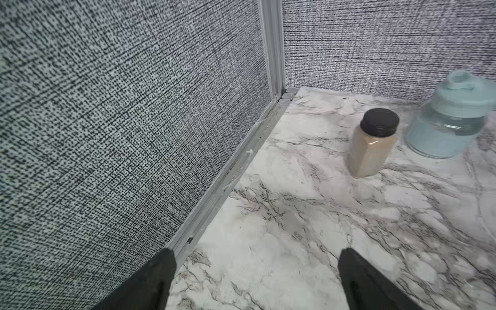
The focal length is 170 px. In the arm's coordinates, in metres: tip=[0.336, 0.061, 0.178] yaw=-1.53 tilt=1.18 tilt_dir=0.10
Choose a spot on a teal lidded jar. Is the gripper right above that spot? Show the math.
Teal lidded jar: at (451, 121)
Where the gripper would land: (274, 290)
Error right in the picture ≈ 0.270 m
Error up in the picture ≈ 0.171 m
Picture right, in the arm's axes = (cos(yaw), sin(yaw)) = (cos(-1.53), sin(-1.53)) = (0.041, -0.999)
Picture up, in the arm's axes = (-sin(yaw), cos(yaw)) = (0.999, 0.041)
Move = error right · picture right + error up · picture up = 0.270 · (0.041, -0.999) + 0.171 · (0.999, 0.041) = (0.182, -0.263) m
New position = tip + move = (0.336, 0.061) + (0.182, -0.263) = (0.518, -0.202) m
Distance to move = √(0.182² + (-0.263)²) = 0.320 m
Lined up (within 0.02 m)? 0.320 ≥ 0.02, so no
